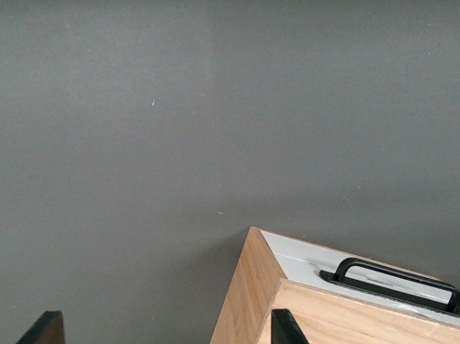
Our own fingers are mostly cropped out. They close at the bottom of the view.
Query: What planar move lines the claw up with the wooden box located at (385, 333), no forward motion? (Unit: inches)
Result: right 9.1; down 4.4
Query: how far ahead of the gripper tips is the wooden box located at (385, 333) along its axis
(Unit: inches) Number only.
Result: 9.0
